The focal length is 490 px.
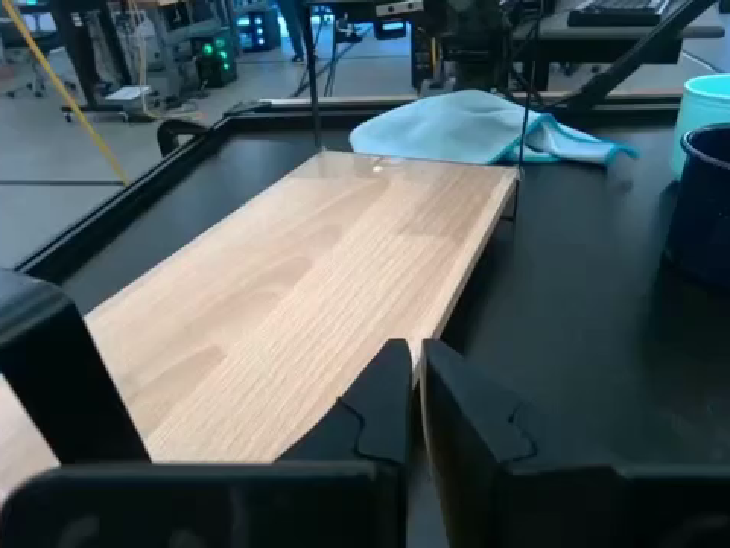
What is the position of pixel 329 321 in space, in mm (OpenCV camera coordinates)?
(-21, 28, 286)

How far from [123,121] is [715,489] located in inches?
192.30

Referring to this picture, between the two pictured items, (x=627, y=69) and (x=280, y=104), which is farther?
(x=280, y=104)

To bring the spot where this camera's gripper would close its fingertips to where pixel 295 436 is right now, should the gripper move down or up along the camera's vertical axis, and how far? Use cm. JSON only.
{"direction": "down", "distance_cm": 5.2}

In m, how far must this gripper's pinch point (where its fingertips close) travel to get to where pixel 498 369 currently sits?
0.21

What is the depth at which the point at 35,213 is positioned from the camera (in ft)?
9.36

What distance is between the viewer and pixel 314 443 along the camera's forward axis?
0.06 metres

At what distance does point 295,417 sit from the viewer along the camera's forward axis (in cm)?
22.9

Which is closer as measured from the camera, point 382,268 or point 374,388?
point 374,388

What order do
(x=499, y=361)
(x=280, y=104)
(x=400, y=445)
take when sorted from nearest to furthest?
(x=400, y=445) → (x=499, y=361) → (x=280, y=104)

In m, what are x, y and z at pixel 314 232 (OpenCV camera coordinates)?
(-0.039, -0.032, 0.383)

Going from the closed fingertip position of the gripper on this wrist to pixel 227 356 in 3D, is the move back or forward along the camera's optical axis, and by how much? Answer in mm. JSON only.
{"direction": "forward", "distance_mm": 158}

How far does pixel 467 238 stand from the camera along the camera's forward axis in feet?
1.16

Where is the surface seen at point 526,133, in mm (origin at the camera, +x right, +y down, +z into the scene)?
(191, -166, 579)

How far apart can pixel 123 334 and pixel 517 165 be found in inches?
17.49

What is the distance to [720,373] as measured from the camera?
0.28 metres

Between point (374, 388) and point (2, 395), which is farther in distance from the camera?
point (2, 395)

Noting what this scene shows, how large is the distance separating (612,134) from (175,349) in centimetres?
58.7

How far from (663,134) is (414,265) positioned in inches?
18.81

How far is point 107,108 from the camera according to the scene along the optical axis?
166.17 inches

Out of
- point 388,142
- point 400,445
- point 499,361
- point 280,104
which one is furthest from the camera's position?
point 280,104

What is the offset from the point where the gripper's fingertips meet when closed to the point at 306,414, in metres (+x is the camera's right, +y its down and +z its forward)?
(-0.039, 0.046, 0.121)

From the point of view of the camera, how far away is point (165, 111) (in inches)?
162.31

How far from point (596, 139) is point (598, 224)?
0.18 metres

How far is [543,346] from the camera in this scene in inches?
12.35

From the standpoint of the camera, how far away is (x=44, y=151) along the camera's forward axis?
373.6cm

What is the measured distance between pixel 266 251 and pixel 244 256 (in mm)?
17
